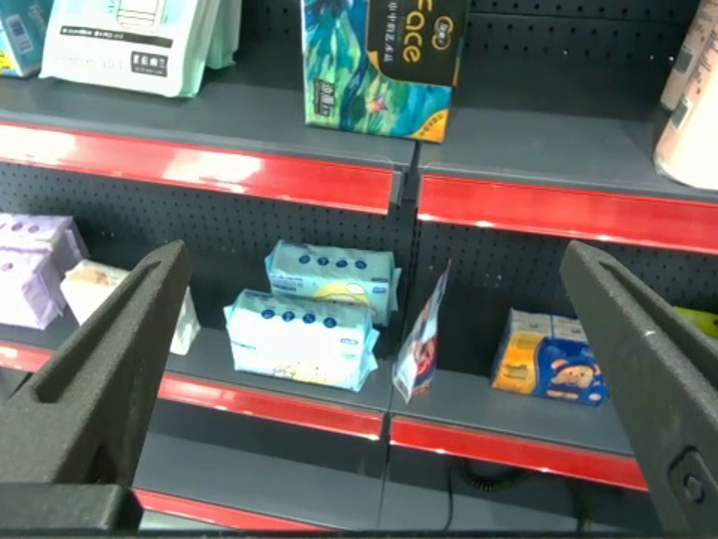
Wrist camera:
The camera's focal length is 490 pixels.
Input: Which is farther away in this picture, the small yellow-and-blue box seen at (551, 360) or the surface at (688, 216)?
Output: the small yellow-and-blue box seen at (551, 360)
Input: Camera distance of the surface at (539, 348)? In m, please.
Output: 0.663 m
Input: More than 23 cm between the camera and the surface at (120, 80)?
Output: yes
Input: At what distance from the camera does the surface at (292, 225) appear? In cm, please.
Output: 82.0 cm
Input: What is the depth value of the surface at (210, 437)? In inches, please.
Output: 42.3 in
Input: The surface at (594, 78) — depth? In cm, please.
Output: 59.4 cm
